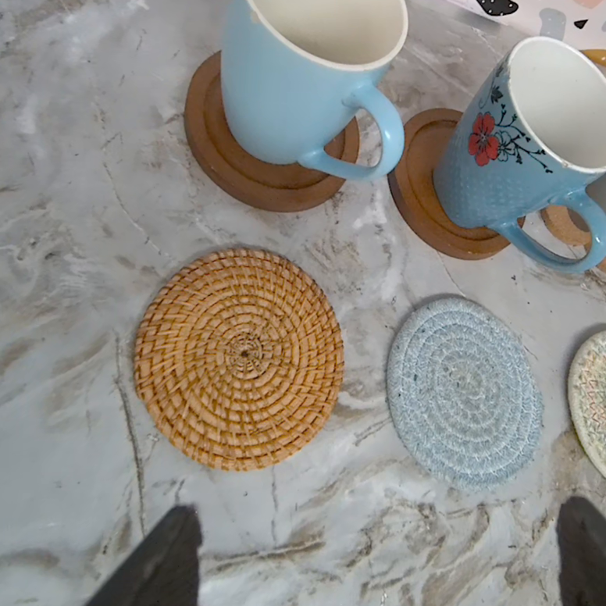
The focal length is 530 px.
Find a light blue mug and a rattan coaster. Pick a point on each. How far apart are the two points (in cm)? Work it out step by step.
Light blue mug: pixel (315, 21), depth ≈ 28.9 cm
Rattan coaster: pixel (237, 336), depth ≈ 27.7 cm
Offset in the image plane ≈ 16.5 cm
Depth offset = 28.9 - 27.7 = 1.2 cm
Distance = √(offset in the image plane² + depth offset²) = √(16.5² + 1.2²) = 16.5 cm
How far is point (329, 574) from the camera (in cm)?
25.8
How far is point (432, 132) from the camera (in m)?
0.382
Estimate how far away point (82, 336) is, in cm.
25.1
